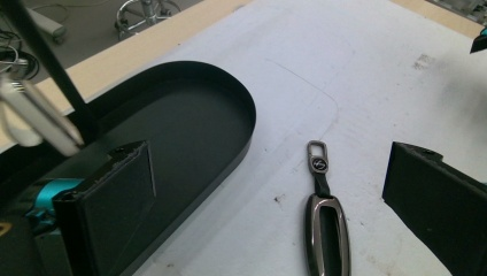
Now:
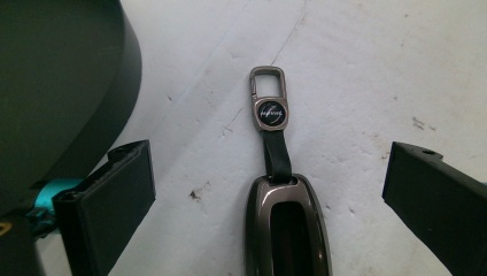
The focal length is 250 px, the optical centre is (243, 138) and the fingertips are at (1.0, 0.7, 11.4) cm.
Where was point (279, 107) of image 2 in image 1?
[323, 162]
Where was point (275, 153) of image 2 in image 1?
[321, 183]
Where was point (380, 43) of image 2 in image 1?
[379, 137]
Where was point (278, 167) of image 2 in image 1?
[323, 190]
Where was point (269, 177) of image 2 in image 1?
[318, 194]
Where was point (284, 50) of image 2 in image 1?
[326, 134]
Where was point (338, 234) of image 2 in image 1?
[354, 234]
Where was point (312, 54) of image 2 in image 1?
[341, 138]
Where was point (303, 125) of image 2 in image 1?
[335, 174]
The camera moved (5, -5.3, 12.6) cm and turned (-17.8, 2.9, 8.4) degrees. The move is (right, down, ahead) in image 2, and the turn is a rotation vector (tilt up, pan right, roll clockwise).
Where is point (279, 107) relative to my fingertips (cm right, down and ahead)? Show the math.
Same point in image 1: (323, 162)
Lens distortion: small
Without the rotation = (323, 162) rotated by (17.8, -2.9, -8.4) degrees = (308, 73)
Disparity in y = 73 − 107 = -34 px
Pixels from centre = 73 − 138 = -65 px
Depth = (focal length × move down − pixels from centre × move ahead) ÷ disparity = (250 × (-5.3) − (-65) × 12.6) ÷ (-34) = (-1325 − (-819)) ÷ (-34) = -506 ÷ (-34) = 14.9 cm
Right of the camera = (x − centre x) × depth ÷ focal length = (279 − 243) × 14.9 ÷ 250 = 2.1 cm
Down from the camera = (y − centre y) × depth ÷ focal length = (107 − 138) × 14.9 ÷ 250 = -1.8 cm
From the fingertips = (right, down, depth) − fingertips = (2.1, -1.8, 14.9) − (1.0, 0.7, 11.4) = (1.1, -2.5, 3.5) cm
Between the fingers? no
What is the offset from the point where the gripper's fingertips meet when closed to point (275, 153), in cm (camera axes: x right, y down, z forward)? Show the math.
Same point in image 1: (321, 183)
Lens distortion: small
Without the rotation = (321, 183) rotated by (17.8, -2.9, -8.4) degrees = (307, 94)
Disparity in y = 94 − 153 = -59 px
Pixels from centre = 94 − 138 = -44 px
Depth = (focal length × move down − pixels from centre × move ahead) ÷ disparity = (250 × (-5.3) − (-44) × 12.6) ÷ (-59) = (-1325 − (-554.4)) ÷ (-59) = -770.6 ÷ (-59) = 13.1 cm
Right of the camera = (x − centre x) × depth ÷ focal length = (275 − 243) × 13.1 ÷ 250 = 1.7 cm
Down from the camera = (y − centre y) × depth ÷ focal length = (153 − 138) × 13.1 ÷ 250 = 0.8 cm
From the fingertips = (right, down, depth) − fingertips = (1.7, 0.8, 13.1) − (1.0, 0.7, 11.4) = (0.7, 0.1, 1.7) cm
Between the fingers? no
